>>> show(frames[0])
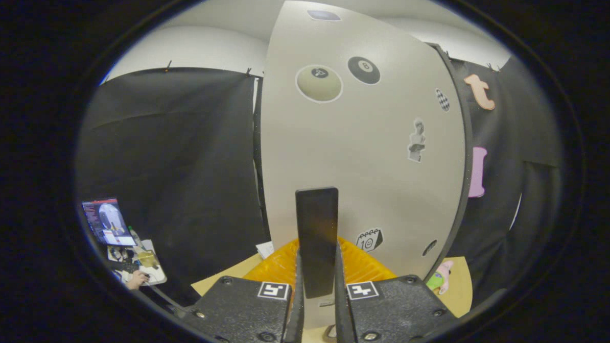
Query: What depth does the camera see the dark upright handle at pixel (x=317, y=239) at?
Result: 111 mm
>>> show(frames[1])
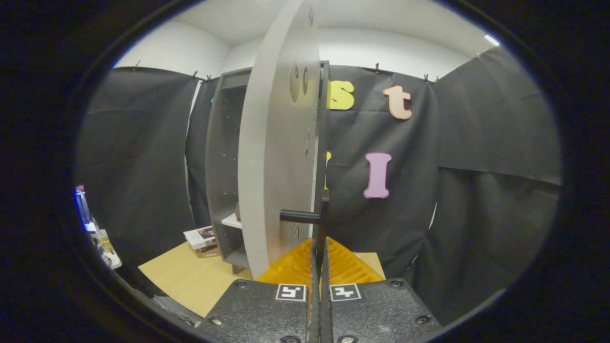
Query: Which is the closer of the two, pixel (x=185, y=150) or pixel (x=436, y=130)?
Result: Pixel (x=436, y=130)
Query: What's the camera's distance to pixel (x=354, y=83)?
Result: 660 mm
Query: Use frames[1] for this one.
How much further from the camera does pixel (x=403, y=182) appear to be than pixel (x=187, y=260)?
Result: 340 mm
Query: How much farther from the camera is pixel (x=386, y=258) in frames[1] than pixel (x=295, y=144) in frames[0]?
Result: 597 mm
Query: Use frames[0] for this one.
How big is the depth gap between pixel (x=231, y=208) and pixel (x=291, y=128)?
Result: 690 mm
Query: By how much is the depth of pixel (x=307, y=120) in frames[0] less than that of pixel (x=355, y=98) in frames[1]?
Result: 546 mm
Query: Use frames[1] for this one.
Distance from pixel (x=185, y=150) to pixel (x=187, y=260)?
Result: 837 mm
